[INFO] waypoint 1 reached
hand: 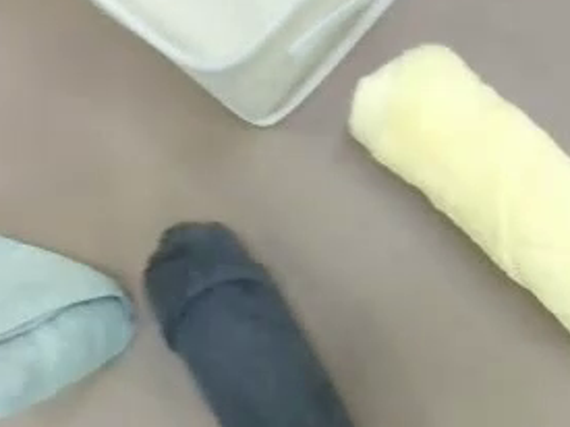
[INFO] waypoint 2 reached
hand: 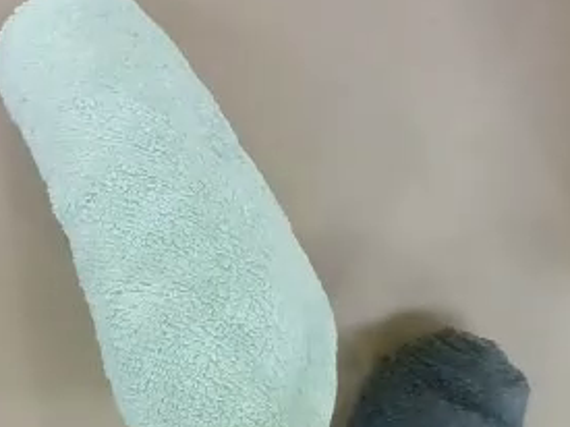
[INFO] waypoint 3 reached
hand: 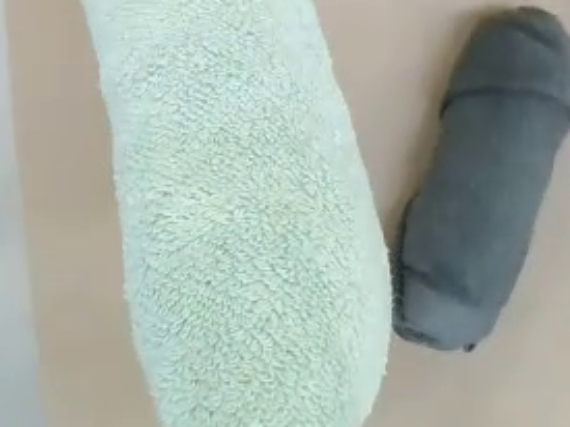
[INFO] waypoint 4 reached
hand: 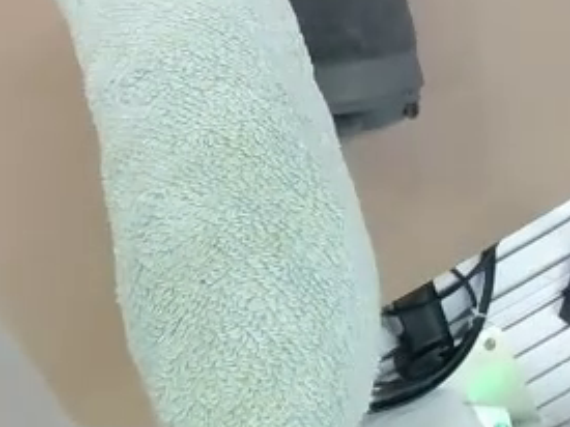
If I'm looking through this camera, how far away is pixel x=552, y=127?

0.481 metres

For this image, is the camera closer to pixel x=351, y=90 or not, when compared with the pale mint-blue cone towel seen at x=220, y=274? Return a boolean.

false

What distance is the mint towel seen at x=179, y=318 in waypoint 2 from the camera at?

0.190 metres

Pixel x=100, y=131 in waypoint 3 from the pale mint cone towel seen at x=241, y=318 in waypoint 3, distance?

0.386 metres

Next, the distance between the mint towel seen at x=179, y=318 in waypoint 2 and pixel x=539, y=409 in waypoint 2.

0.236 metres

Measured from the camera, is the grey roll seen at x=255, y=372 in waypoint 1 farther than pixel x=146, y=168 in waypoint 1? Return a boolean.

false

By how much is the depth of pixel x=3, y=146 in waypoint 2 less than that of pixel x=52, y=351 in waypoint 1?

0.099 metres

